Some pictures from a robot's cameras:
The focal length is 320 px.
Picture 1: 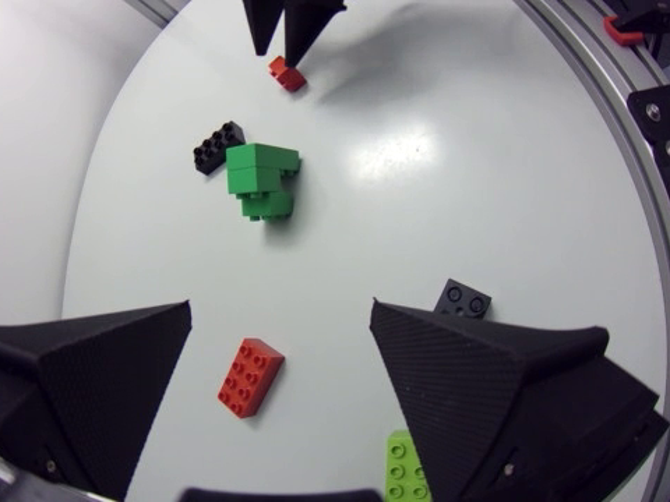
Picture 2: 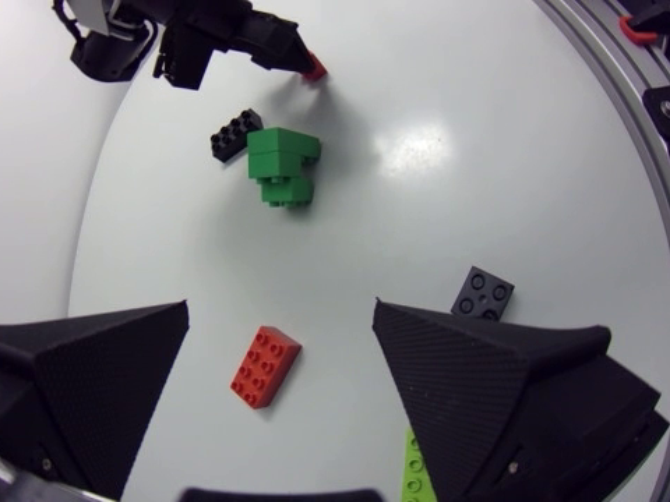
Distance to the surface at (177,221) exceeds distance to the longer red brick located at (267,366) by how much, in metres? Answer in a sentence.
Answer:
From the viewpoint, the surface at (177,221) is farther than the longer red brick located at (267,366) by approximately 0.126 metres.
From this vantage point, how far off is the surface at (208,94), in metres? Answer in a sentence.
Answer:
From where the picture was taken, the surface at (208,94) is about 0.407 metres away.
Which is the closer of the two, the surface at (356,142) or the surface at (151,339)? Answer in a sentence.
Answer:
Comparing the surface at (356,142) with the surface at (151,339), the nearer to the camera is the surface at (151,339).
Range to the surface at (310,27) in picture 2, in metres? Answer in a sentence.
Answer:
The depth of the surface at (310,27) in picture 2 is 0.342 metres.
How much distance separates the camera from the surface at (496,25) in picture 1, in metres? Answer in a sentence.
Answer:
The surface at (496,25) in picture 1 is at a depth of 0.224 metres.
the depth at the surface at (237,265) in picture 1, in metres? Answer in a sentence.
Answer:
Seen from the camera, the surface at (237,265) in picture 1 lies at a depth of 0.287 metres.
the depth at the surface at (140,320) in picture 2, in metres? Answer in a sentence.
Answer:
Seen from the camera, the surface at (140,320) in picture 2 lies at a depth of 0.072 metres.
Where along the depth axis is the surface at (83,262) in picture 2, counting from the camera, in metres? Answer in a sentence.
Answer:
The surface at (83,262) in picture 2 sits 0.479 metres from the camera.
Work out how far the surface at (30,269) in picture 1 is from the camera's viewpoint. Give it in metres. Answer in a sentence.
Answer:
The estimated depth of the surface at (30,269) in picture 1 from the camera is 0.435 metres.
